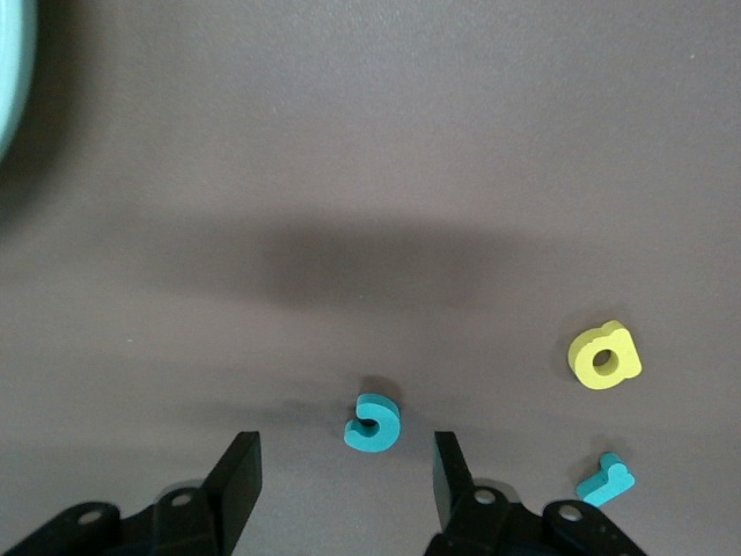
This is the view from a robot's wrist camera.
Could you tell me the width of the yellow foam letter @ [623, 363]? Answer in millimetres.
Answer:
25 millimetres
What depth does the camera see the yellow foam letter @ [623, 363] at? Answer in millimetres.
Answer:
176 millimetres
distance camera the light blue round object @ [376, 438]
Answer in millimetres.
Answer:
186 millimetres
